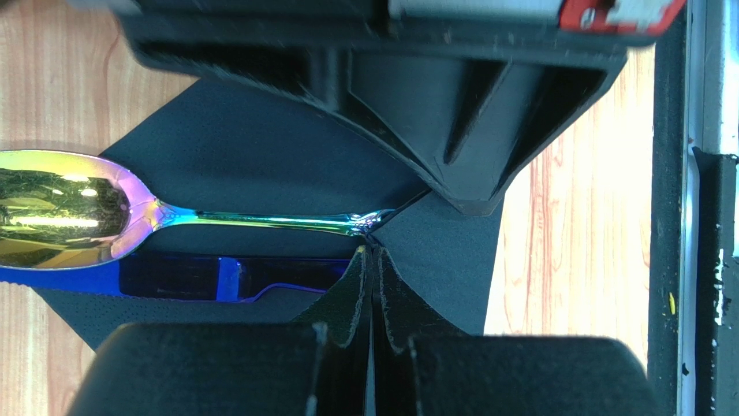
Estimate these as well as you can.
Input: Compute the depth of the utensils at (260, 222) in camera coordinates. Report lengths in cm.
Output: 15.7 centimetres.
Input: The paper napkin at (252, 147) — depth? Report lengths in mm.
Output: 156 millimetres.
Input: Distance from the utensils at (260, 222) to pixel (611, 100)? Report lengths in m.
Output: 0.177 metres.
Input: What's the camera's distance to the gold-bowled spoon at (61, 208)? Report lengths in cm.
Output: 12.9 centimetres.
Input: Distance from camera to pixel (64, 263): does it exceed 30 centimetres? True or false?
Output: False.
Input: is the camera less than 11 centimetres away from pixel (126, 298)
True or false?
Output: False.
